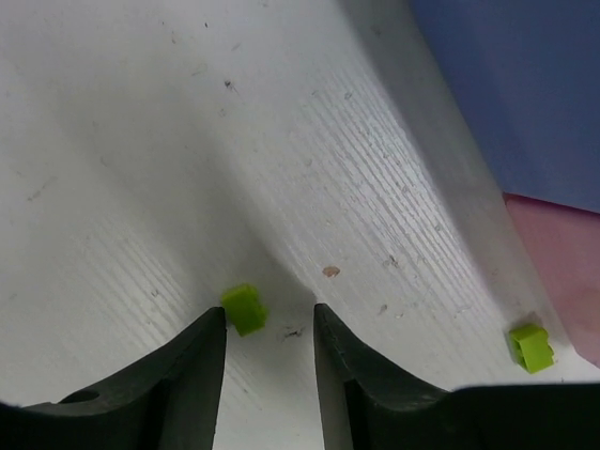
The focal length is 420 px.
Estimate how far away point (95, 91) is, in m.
0.130
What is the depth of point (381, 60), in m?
0.132
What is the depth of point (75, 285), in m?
0.146
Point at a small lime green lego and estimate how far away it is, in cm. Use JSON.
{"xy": [245, 310], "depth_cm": 15.0}
